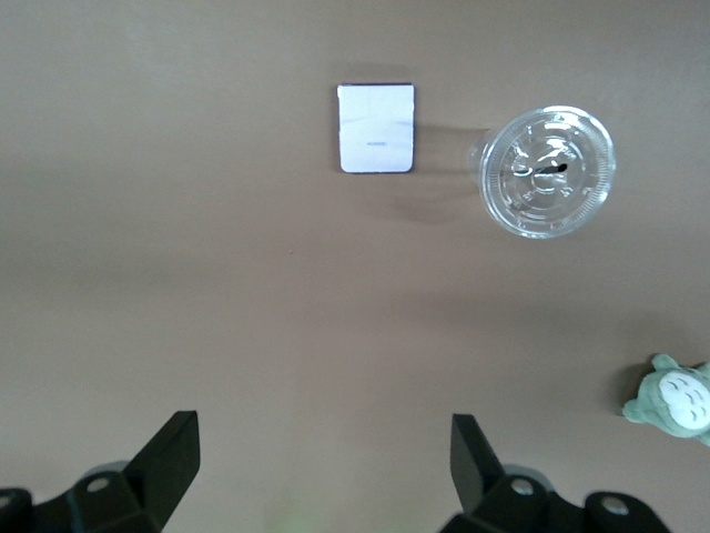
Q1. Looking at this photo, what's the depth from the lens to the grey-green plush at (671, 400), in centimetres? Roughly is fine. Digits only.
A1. 48

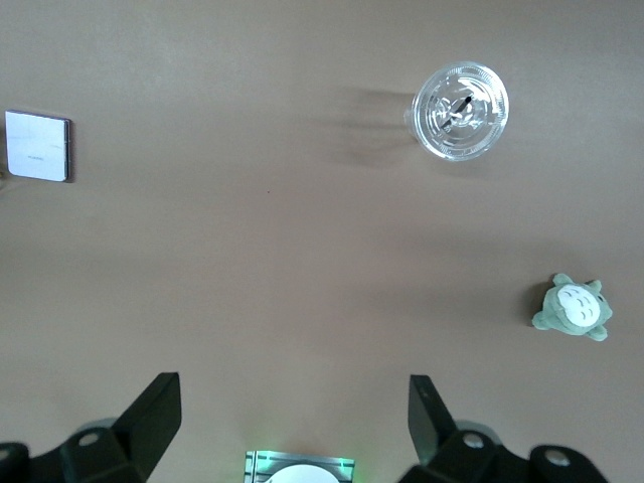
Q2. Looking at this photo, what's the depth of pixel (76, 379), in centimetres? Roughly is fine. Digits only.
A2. 65

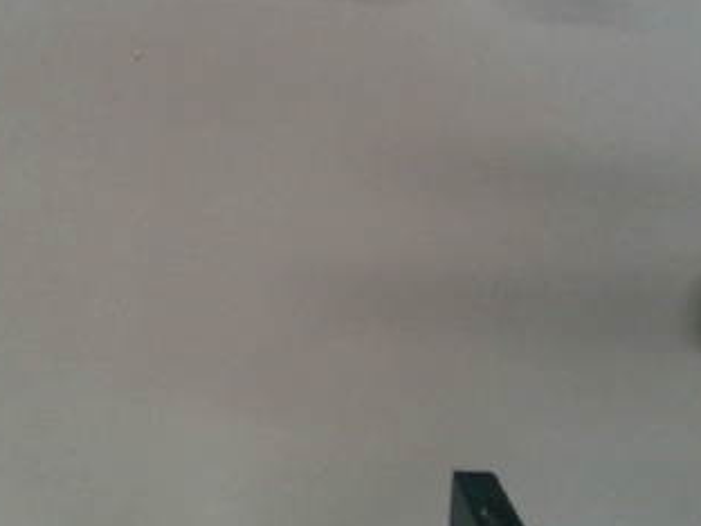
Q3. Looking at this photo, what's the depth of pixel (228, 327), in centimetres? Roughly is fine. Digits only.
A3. 62

